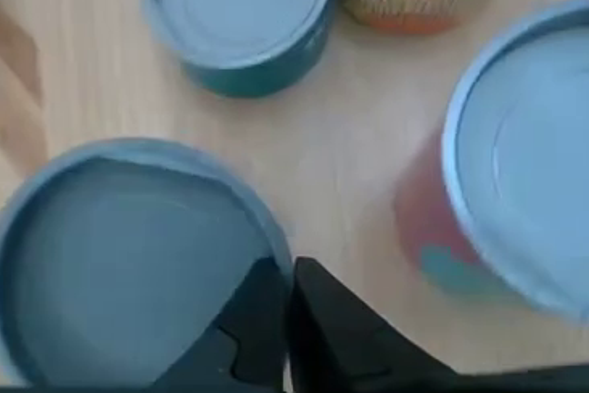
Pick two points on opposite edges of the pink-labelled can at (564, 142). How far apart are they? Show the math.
Real size ≈ 5.5 cm
Edge pixels: (564, 2), (564, 314)
Size in pixels = 314 - 2 = 312 px
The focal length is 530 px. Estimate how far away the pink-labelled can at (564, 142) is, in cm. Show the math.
Depth = focal length × real size / size in pixels = 530 × 5.5 / 312 = 9.3 cm
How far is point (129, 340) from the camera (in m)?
0.118
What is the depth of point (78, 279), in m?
0.121
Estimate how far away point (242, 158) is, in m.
0.186
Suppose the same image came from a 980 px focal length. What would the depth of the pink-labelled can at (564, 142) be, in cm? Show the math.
Depth = focal length × real size / size in pixels = 980 × 5.5 / 312 = 17.3 cm
